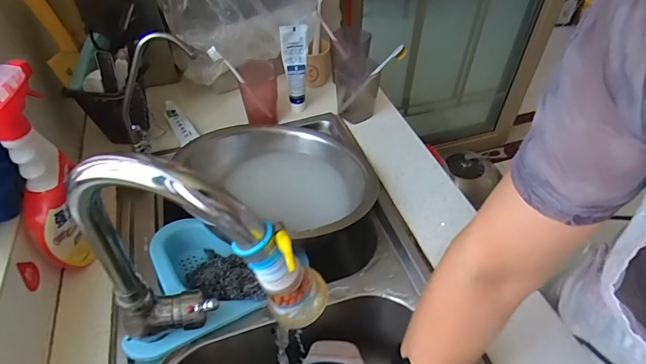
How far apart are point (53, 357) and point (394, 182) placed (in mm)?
539

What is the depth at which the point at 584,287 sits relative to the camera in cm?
44.5

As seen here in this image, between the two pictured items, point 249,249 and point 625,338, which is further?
point 625,338

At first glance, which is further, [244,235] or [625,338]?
[625,338]

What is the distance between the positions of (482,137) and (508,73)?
328mm

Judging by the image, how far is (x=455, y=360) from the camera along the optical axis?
0.37 m

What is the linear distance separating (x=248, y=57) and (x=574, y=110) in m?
0.65

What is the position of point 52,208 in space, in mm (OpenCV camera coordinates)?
(-340, 33, 488)

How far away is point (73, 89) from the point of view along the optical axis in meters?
0.63

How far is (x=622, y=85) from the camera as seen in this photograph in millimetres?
230

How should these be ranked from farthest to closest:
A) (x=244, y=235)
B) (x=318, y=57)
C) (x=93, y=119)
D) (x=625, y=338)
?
1. (x=318, y=57)
2. (x=93, y=119)
3. (x=625, y=338)
4. (x=244, y=235)

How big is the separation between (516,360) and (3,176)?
0.71 metres

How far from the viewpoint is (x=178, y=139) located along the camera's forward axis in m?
0.75

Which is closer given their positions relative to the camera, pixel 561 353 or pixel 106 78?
pixel 561 353

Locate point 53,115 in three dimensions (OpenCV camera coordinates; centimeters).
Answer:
(-46.8, -11.5, 67.0)

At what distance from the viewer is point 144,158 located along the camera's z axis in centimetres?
24.5

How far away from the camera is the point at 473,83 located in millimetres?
1672

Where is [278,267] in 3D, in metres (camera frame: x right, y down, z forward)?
(-0.030, 0.057, 0.269)

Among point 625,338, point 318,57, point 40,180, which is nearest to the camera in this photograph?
point 625,338

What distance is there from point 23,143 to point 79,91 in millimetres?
258

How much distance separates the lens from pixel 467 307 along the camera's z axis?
35.6 centimetres

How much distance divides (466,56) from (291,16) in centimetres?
102.5

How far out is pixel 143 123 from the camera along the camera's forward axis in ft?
2.26
